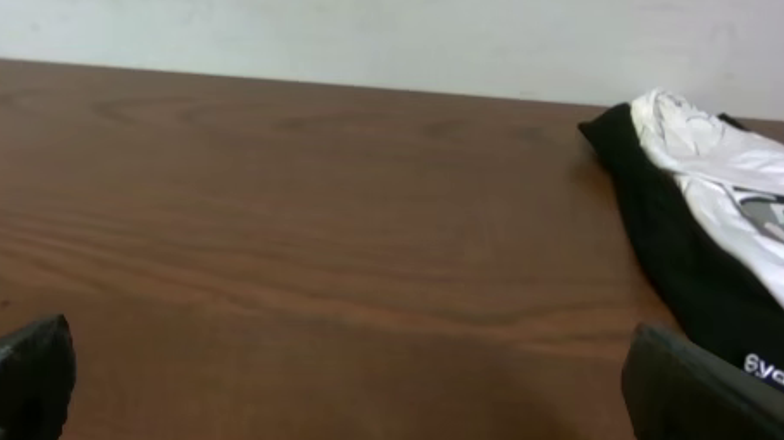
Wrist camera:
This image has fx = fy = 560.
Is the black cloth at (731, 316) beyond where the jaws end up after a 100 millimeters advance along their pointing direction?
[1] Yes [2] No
[1]
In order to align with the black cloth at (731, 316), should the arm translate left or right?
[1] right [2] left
[1]
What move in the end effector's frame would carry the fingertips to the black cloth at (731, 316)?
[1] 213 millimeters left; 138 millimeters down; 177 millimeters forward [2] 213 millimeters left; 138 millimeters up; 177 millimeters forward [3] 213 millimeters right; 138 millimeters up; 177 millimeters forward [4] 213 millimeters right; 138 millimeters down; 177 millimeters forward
[4]
